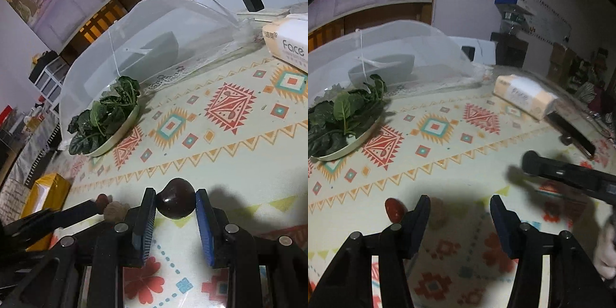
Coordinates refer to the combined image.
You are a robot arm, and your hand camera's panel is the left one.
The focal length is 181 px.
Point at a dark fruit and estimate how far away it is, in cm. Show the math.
Location: (176, 198)
Endpoints: (163, 215), (191, 185)
Size in the image = sqrt((191 - 163)^2 + (215 - 185)^2) = 41 px
True size: about 2.8 cm
Depth = focal length * true size / size in the image = 181 * 2.8 / 41 = 12.4 cm
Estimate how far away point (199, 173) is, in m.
0.182
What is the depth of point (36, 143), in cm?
126.5
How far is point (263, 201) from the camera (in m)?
0.126
